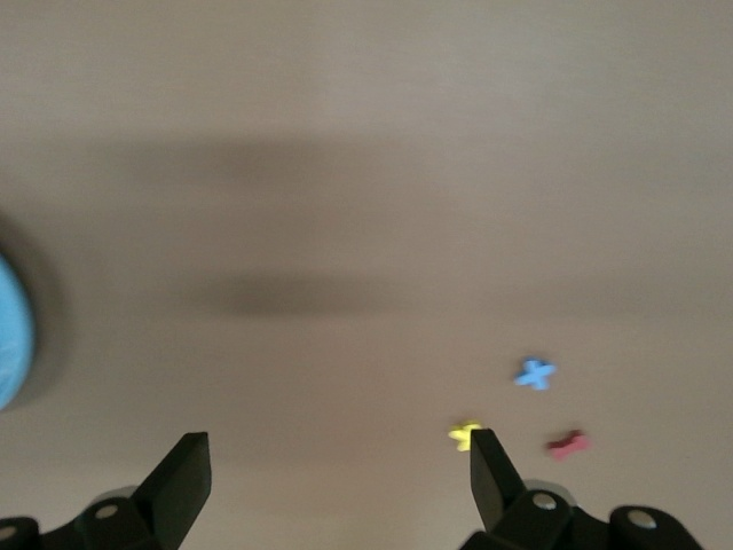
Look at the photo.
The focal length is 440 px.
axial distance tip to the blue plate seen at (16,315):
16.1 cm
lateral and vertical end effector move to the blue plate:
left by 24.5 cm and up by 1.3 cm
